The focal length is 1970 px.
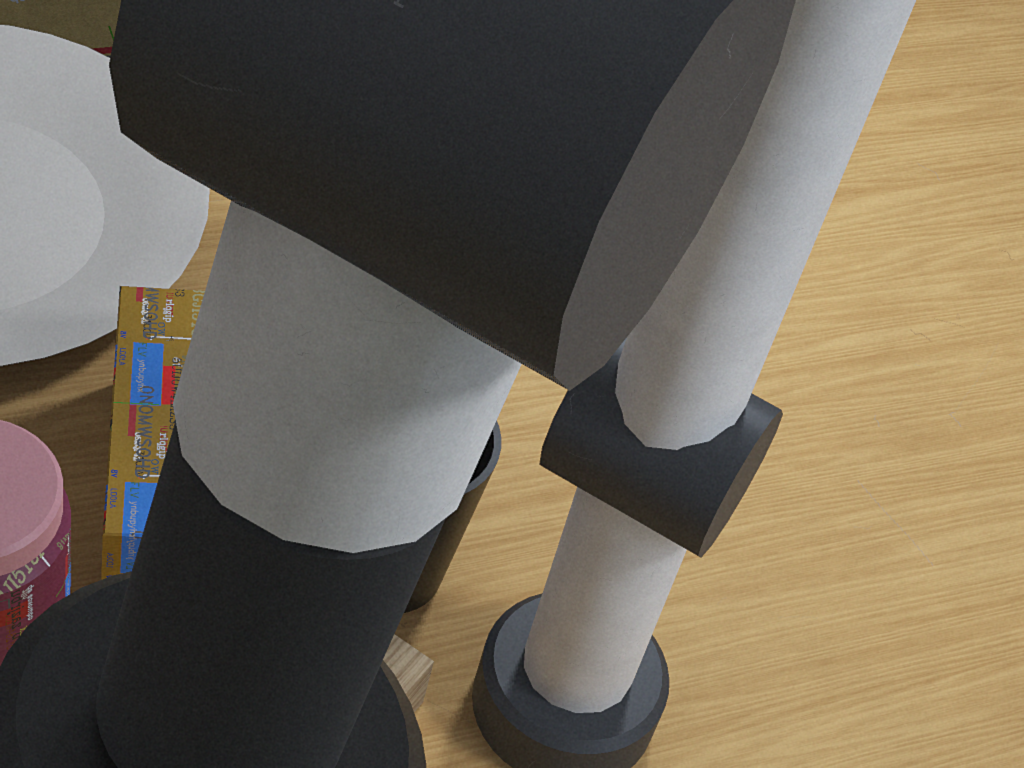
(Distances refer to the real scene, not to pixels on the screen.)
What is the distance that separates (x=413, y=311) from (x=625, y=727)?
563 millimetres

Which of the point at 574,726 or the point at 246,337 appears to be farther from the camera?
the point at 574,726

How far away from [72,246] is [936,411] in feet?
1.416

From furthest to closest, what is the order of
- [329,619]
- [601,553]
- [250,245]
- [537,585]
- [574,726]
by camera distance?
[537,585] → [574,726] → [601,553] → [329,619] → [250,245]

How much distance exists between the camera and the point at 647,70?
0.712 ft

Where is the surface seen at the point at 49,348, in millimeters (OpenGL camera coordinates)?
(-207, 16, -882)

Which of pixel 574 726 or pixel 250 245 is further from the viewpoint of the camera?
pixel 574 726

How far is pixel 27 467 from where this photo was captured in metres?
0.702

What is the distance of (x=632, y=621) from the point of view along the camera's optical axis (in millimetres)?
745

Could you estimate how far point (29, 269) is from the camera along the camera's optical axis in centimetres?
93.5

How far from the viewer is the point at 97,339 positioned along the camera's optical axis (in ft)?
3.017

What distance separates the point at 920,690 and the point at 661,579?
0.199 meters

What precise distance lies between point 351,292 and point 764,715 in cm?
63.2

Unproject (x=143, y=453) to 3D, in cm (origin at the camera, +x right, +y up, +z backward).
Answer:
(-14.9, -2.8, -79.8)

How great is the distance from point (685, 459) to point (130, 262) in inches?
14.70

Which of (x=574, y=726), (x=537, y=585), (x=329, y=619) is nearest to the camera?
(x=329, y=619)

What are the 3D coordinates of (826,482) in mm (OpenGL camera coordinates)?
(150, -47, -941)

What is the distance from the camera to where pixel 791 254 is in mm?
604

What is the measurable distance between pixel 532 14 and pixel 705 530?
462 mm

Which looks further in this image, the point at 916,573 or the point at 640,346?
the point at 916,573

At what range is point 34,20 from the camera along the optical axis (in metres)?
2.382

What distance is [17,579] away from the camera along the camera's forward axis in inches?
27.24

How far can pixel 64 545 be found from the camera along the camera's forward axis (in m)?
0.708
